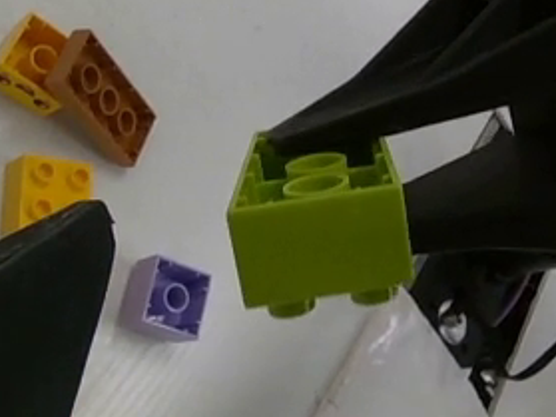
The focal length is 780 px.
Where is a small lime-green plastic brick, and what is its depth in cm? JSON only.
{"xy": [317, 228], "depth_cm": 14.8}
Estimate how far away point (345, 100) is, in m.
0.188
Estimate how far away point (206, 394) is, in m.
0.383
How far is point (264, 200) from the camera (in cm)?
16.7
